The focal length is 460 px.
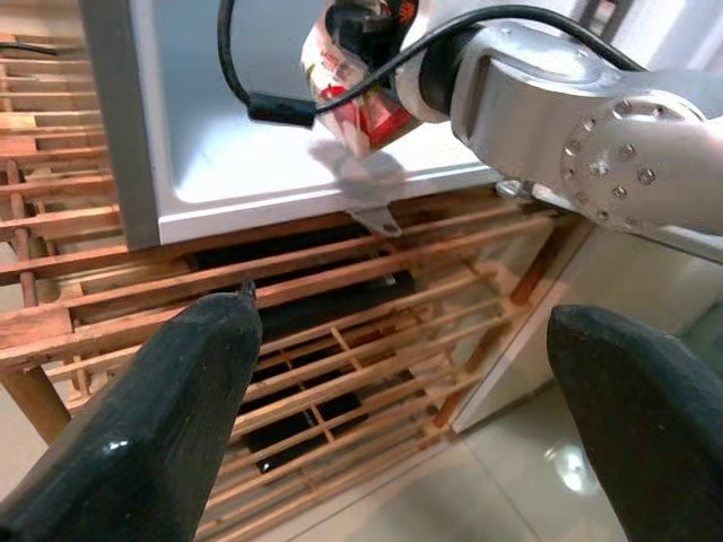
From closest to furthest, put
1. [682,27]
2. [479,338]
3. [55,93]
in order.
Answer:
[682,27] < [55,93] < [479,338]

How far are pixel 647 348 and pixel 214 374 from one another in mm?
70

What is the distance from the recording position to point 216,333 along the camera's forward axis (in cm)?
7.5

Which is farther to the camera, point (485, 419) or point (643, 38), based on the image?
point (485, 419)

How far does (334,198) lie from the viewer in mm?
385

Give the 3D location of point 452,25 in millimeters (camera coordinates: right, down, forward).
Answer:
(41, -114, 210)

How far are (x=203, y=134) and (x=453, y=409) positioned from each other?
2.277ft

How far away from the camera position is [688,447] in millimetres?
61

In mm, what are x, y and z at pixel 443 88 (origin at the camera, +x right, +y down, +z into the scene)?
(40, -91, 226)

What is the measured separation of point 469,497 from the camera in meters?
0.873

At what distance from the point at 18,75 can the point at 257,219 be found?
36.3 cm

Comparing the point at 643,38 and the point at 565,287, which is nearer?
the point at 643,38

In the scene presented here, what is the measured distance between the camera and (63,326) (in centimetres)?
26.5

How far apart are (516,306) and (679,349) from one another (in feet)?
2.093

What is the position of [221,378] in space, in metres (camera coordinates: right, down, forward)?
(-0.024, 0.019, 0.078)

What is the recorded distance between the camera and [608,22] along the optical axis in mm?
372

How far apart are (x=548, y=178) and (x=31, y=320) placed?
0.949ft

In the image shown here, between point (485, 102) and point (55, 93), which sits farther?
point (55, 93)

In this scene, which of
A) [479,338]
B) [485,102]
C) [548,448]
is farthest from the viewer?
[548,448]

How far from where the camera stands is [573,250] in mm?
589

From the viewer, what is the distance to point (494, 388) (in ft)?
2.694

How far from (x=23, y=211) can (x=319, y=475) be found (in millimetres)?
670

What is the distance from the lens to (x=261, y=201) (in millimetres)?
351
